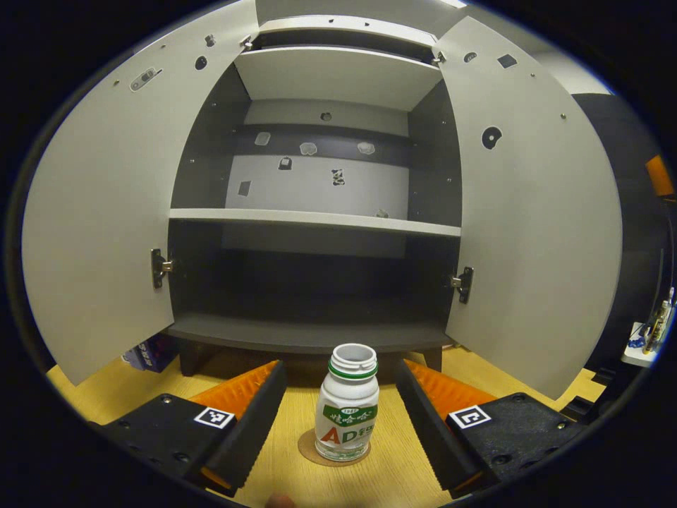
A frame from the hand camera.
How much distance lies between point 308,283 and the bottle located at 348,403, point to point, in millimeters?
421
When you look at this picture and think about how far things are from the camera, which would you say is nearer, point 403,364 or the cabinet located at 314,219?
point 403,364
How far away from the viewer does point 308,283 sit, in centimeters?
55.4
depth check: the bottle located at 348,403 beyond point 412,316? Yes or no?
no
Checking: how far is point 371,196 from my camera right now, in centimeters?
59.1
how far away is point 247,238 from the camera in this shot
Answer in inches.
20.6
